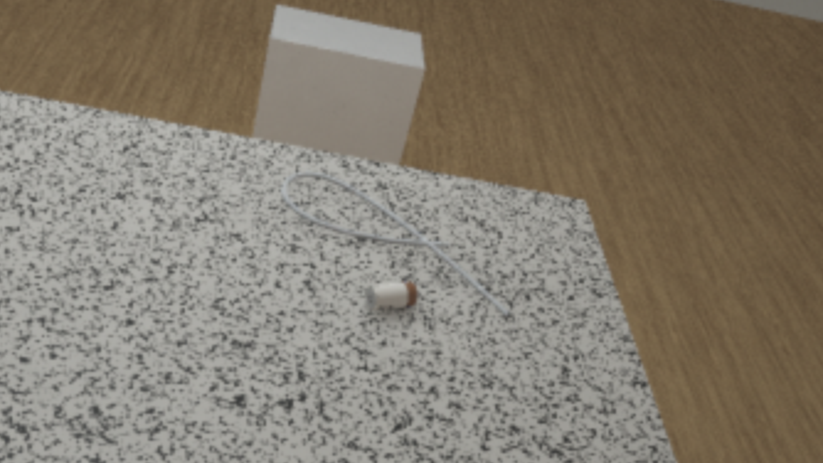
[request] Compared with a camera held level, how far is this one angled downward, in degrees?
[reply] 32
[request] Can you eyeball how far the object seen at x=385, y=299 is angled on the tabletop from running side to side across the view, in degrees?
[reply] 26
